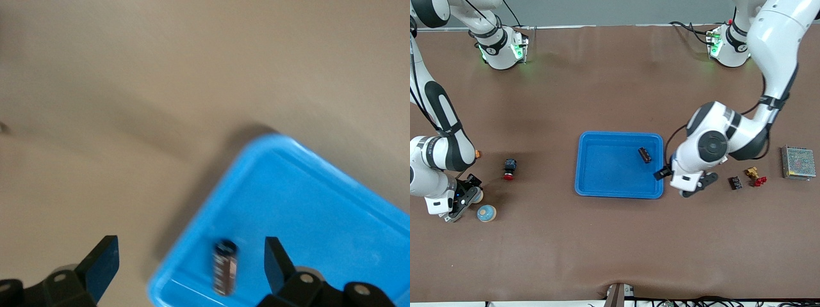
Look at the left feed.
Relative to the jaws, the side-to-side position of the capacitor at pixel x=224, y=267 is 3 cm right.
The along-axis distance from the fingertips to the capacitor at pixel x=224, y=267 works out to 12 cm.
